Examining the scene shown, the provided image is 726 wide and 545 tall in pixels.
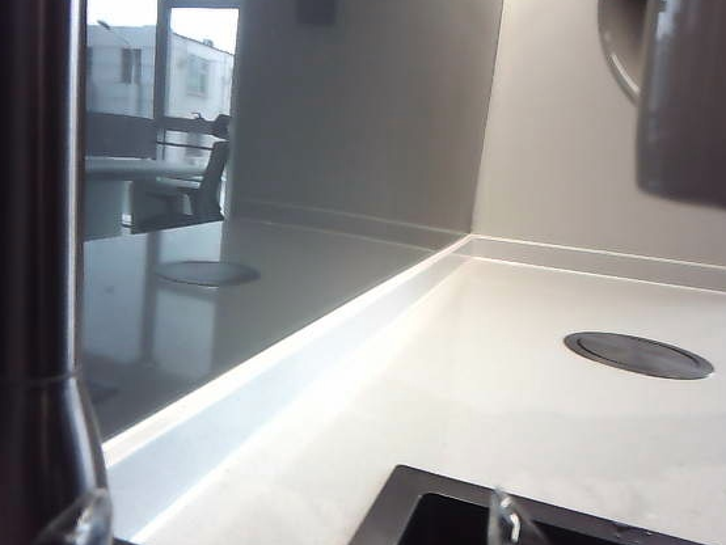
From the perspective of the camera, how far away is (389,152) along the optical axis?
0.71 m

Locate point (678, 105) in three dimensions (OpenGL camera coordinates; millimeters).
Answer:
(45, 24, -86)

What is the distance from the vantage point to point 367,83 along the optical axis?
23.84 inches

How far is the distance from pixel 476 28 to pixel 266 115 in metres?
0.76

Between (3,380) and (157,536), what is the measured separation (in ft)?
0.67

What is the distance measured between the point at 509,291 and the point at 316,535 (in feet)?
2.50

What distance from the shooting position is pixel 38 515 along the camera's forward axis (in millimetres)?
158

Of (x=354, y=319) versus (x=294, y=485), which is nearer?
(x=294, y=485)

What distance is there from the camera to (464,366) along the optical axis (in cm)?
64.5

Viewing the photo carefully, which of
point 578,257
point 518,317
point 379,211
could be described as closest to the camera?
point 379,211

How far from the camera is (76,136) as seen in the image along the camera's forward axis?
0.15m

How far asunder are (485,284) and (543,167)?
1.199 feet

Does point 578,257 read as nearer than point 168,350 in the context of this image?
No

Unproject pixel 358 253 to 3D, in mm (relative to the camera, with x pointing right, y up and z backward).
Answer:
(-5, 21, -650)

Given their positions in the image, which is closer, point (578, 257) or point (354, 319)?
point (354, 319)

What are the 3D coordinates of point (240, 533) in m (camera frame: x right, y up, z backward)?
(-0.068, -0.145, -0.330)

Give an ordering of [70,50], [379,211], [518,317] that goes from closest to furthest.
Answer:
[70,50], [379,211], [518,317]

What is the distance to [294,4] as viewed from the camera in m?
0.44

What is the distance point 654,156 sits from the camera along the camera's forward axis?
90 mm

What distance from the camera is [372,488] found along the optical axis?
1.280 feet

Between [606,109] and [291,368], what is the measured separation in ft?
3.32

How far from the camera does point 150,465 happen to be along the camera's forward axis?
1.073 ft

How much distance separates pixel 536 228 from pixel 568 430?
2.801 ft
